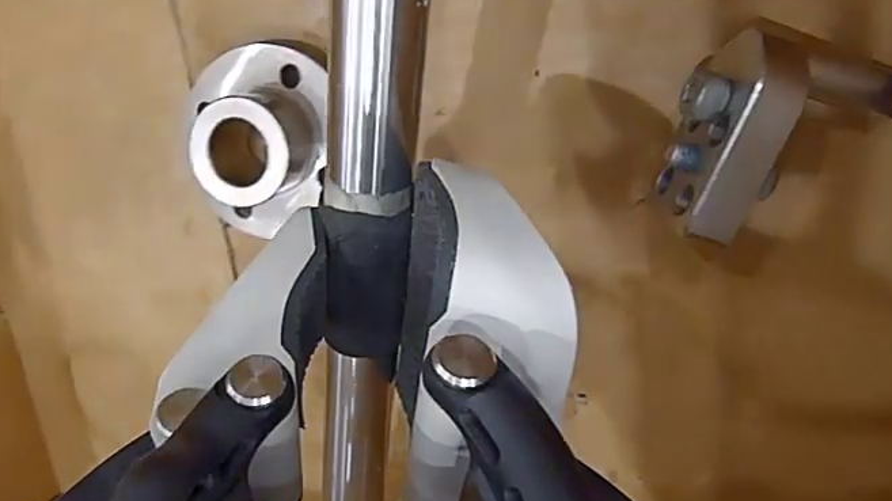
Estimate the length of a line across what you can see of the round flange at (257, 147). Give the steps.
Actual size ≈ 5.4 cm
Edge pixels: (257, 42), (257, 235)
Apparent size = 235 - 42 = 193 px
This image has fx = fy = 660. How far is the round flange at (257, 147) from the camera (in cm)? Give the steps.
Distance from the camera = focal length * actual size / apparent size = 660 * 5.4 / 193 = 18.5 cm
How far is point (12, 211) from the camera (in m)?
0.244
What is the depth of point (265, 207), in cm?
18.5
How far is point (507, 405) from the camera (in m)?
0.077
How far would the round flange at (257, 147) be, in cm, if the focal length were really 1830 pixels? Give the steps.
Distance from the camera = focal length * actual size / apparent size = 1830 * 5.4 / 193 = 51.2 cm
